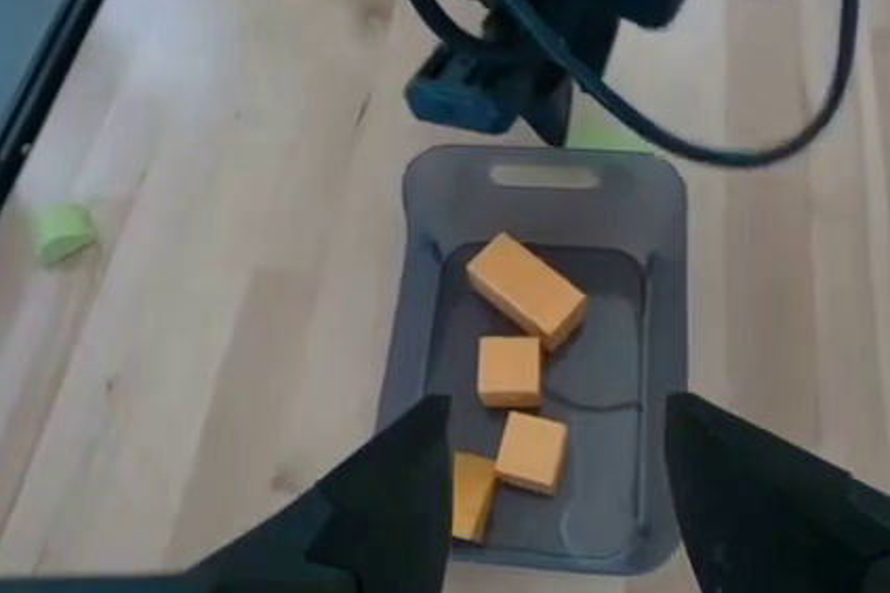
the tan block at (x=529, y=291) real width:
1.3 inches.
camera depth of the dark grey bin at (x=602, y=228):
15.5 inches.
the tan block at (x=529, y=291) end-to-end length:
2.5 inches.
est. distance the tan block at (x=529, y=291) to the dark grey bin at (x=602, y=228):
2.7 inches.
